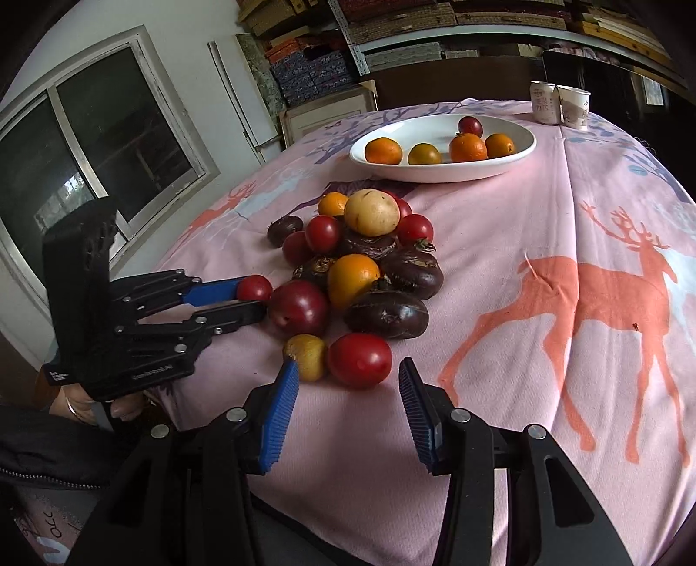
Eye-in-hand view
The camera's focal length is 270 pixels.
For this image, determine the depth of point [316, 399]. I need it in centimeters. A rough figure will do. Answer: 14 centimeters
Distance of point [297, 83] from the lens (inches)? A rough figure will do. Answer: 50 inches
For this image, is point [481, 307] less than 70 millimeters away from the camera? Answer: nope
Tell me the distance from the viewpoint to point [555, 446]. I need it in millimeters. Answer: 54 millimeters
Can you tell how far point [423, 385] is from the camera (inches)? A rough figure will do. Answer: 4 inches
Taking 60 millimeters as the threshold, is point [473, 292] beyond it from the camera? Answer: yep
